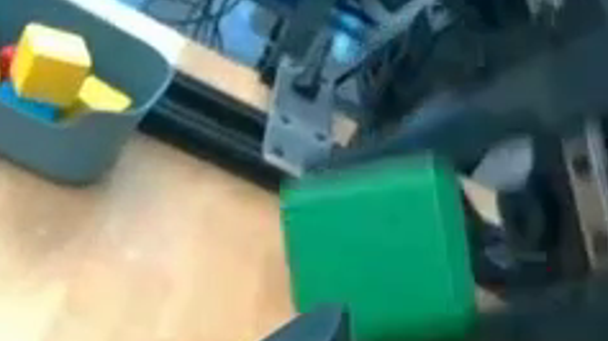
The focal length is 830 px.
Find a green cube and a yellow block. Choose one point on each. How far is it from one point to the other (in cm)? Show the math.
Green cube: at (375, 221), depth: about 15.4 cm
Yellow block: at (50, 70), depth: about 44.2 cm
Difference across the image: about 20.7 cm
Depth difference = 44.2 - 15.4 = 28.8 cm
Total distance = sqrt(difference across the image^2 + depth difference^2) = sqrt(20.7^2 + 28.8^2) = 35.5 cm
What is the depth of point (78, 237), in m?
0.430
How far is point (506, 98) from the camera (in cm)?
18.0
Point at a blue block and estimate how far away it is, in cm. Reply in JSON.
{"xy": [8, 98], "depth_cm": 44.3}
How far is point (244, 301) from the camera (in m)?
0.464
